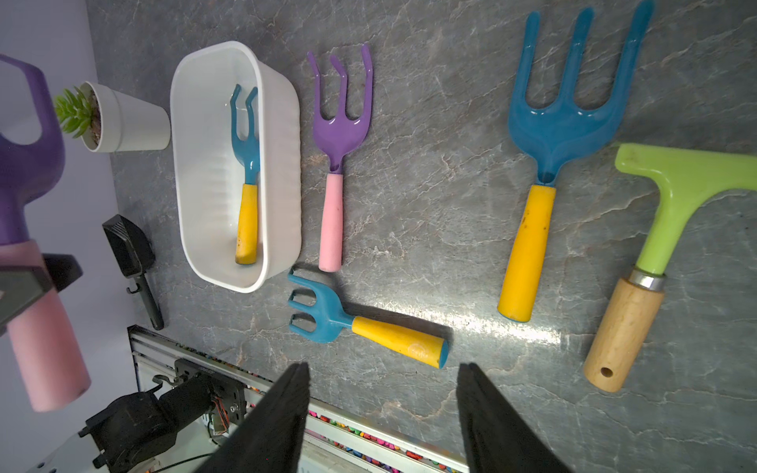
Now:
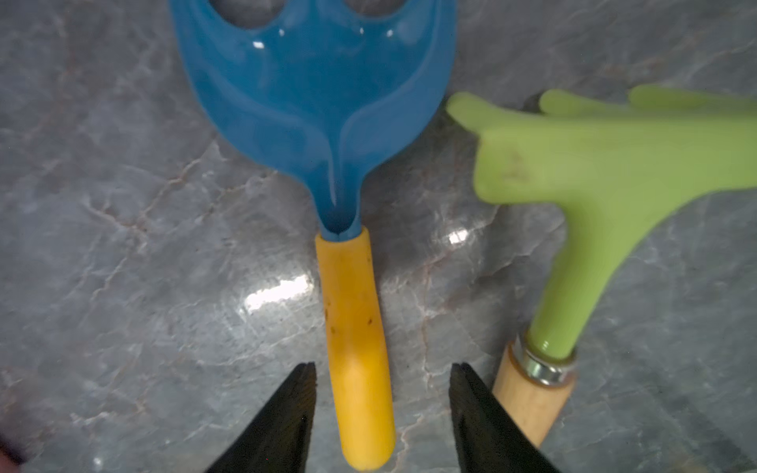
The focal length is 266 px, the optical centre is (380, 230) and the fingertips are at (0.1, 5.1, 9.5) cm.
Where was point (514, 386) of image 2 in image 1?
[620, 291]
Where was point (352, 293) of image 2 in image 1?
[542, 210]
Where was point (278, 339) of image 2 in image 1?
[483, 239]
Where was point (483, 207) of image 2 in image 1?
[622, 198]
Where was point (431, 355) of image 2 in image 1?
[566, 283]
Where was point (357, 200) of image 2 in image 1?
[557, 173]
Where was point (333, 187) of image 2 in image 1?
[547, 166]
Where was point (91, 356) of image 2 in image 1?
[401, 220]
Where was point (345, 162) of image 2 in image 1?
[555, 157]
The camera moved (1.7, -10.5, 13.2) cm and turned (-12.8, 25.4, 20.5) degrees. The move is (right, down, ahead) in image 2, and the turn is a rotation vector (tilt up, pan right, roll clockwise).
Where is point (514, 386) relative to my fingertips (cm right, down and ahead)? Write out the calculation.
Same point in image 1: (620, 291)
Lens distortion: small
Without the rotation = (620, 291) rotated by (12.8, -25.4, -20.5) degrees = (457, 174)
Disparity in y = 174 - 386 = -212 px
Pixels from centre = 174 - 230 = -56 px
Depth = (focal length * move down - pixels from centre * move ahead) / disparity = (266 * (-10.5) - (-56) * 13.2) / (-212) = (-2793 - (-739.2)) / (-212) = -2053.8 / (-212) = 9.7 cm
Right of the camera ~ 4.9 cm
Down from the camera ~ 5.3 cm
Offset = (right, down, depth) - fingertips = (4.9, 5.3, 9.7) - (0.1, 5.1, 9.5) = (4.8, 0.2, 0.2) cm
Between the fingers? maybe
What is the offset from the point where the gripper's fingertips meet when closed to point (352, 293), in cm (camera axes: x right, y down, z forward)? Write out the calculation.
Same point in image 1: (542, 210)
Lens distortion: small
Without the rotation = (542, 210) rotated by (12.8, -25.4, -20.5) degrees = (389, 124)
Disparity in y = 124 - 293 = -169 px
Pixels from centre = 124 - 230 = -106 px
Depth = (focal length * move down - pixels from centre * move ahead) / disparity = (266 * (-10.5) - (-106) * 13.2) / (-169) = (-2793 - (-1399.2)) / (-169) = -1393.8 / (-169) = 8.2 cm
Right of the camera ~ -0.9 cm
Down from the camera ~ 1.8 cm
Offset = (right, down, depth) - fingertips = (-0.9, 1.8, 8.2) - (0.1, 5.1, 9.5) = (-1.0, -3.3, -1.3) cm
Between the fingers? no
